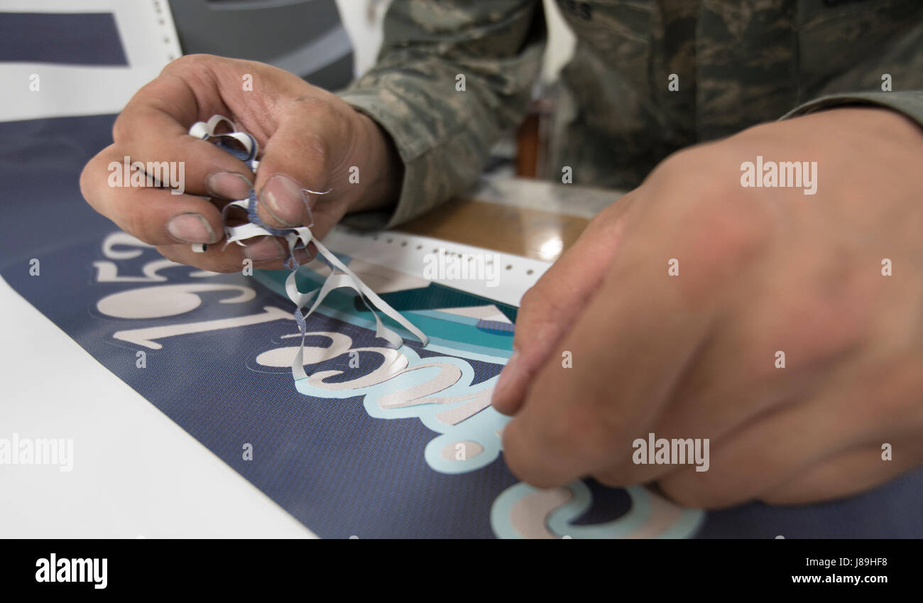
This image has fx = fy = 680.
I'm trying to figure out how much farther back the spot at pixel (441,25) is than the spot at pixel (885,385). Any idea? My estimate is 9.1 inches.
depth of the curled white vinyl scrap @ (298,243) About 9.9 inches from the camera.
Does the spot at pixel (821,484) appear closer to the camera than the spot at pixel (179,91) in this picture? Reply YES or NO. YES.
